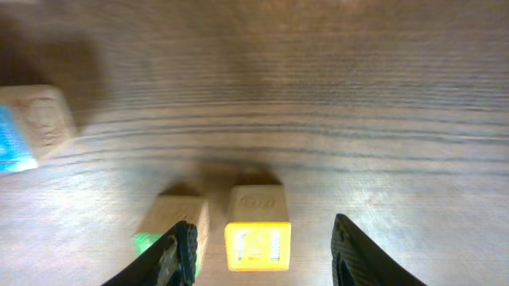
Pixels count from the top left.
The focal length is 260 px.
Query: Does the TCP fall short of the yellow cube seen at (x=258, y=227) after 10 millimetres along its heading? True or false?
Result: true
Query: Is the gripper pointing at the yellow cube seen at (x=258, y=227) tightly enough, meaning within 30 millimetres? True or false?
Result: true
